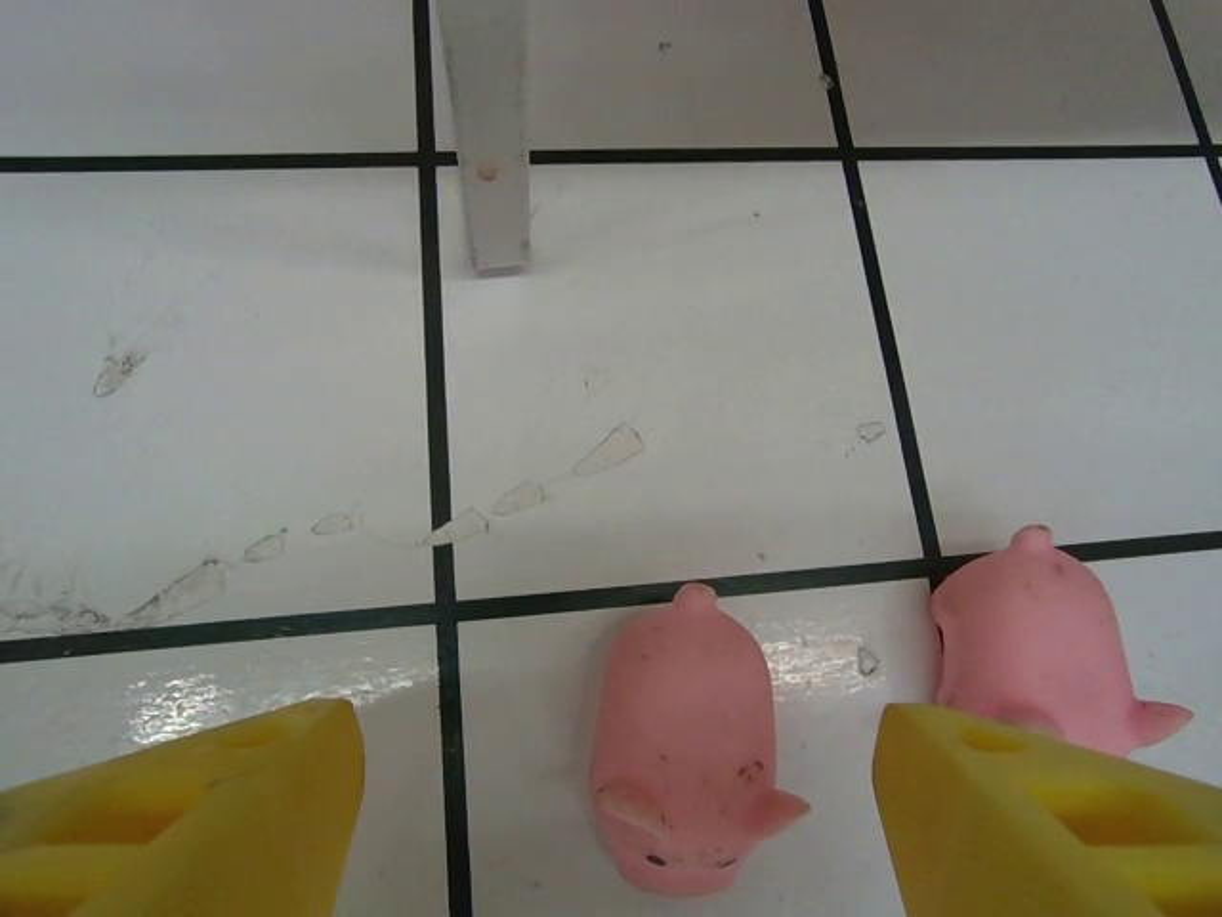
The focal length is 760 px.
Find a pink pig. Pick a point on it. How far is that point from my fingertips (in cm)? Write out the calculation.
Where the fingertips would meet: at (618, 738), depth ≈ 9.4 cm
Pink pig: at (684, 791), depth ≈ 11.5 cm
Ahead = object depth − fingertip depth = 11.5 − 9.4 = 2.1 cm
Right of the fingertips ≈ 1.0 cm
Down from the fingertips ≈ 1.6 cm
Straight-line distance = √(ahead² + right² + down²) = √(2.1² + 1.0² + 1.6²) = 2.8 cm
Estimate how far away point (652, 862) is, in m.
0.118
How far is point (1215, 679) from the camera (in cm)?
15.7
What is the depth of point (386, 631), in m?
0.141
